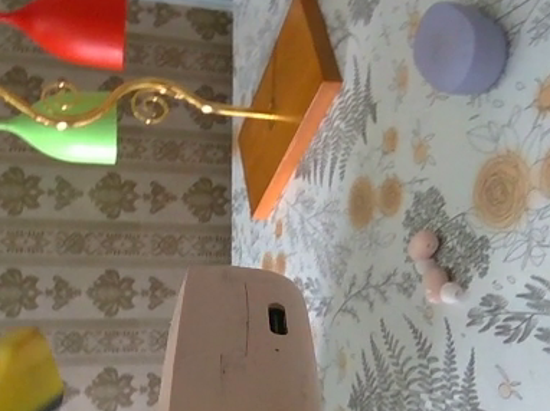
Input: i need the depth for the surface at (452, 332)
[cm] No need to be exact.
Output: 34 cm
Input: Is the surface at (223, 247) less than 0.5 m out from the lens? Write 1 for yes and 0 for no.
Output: 0
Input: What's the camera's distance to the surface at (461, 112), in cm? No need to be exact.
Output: 34 cm
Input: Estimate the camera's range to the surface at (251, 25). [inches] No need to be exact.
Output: 29 in
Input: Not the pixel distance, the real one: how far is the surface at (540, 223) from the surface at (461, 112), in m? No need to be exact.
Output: 0.09 m
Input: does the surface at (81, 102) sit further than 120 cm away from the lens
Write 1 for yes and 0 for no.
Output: 0
